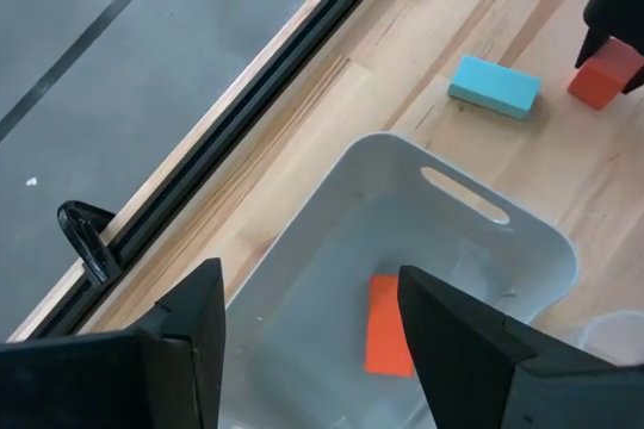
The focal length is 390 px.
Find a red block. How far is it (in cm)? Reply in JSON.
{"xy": [613, 66], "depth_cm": 26.2}
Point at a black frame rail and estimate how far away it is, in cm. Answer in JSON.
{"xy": [221, 138], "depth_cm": 31.6}
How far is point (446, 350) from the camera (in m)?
0.080
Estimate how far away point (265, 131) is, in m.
0.329
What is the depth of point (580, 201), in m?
0.274
